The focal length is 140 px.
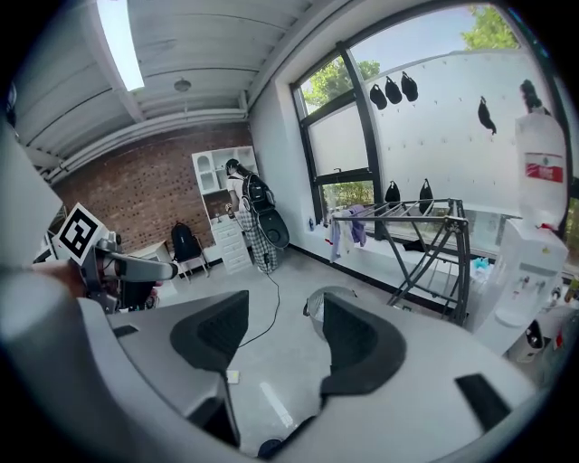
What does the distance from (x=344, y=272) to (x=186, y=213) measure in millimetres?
2552

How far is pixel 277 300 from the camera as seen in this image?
130.5 centimetres

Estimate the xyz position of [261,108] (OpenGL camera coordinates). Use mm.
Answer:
(-413, 1955, -1758)

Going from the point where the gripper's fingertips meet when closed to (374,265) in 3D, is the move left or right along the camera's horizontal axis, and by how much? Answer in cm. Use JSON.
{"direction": "right", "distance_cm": 82.7}

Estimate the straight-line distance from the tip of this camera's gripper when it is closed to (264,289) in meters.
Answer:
1.56

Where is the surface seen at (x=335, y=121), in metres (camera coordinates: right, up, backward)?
(0.539, 1.215, -1.263)

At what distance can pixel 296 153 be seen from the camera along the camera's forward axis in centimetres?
168.0

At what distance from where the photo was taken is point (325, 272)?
1594 mm

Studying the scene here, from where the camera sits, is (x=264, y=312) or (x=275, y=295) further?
(x=275, y=295)

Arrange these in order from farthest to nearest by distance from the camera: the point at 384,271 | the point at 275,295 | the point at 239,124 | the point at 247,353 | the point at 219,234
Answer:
1. the point at 239,124
2. the point at 219,234
3. the point at 275,295
4. the point at 384,271
5. the point at 247,353

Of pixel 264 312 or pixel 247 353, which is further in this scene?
pixel 264 312

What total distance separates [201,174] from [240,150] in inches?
30.05

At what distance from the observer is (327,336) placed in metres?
0.08

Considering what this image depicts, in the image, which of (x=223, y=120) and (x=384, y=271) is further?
(x=223, y=120)

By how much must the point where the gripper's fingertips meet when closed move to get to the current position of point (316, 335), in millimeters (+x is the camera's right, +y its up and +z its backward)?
(224, -759, -760)

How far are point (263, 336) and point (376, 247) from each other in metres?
1.29

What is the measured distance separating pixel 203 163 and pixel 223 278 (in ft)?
5.91

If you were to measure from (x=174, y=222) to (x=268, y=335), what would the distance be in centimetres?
222.5

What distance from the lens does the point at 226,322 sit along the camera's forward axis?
0.06 m

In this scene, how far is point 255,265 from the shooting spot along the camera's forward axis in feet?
6.79

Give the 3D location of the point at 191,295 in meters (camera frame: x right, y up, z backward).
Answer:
(-1.330, -0.919, -1.549)

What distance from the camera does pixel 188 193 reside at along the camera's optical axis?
1.97 meters

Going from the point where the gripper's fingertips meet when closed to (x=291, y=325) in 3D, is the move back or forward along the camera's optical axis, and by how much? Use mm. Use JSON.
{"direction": "forward", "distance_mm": 888}

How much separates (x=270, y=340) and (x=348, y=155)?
1.91 metres

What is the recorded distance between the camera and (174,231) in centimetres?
173.2

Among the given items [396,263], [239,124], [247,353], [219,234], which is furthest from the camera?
[239,124]

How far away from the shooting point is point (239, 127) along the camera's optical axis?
219.1 cm
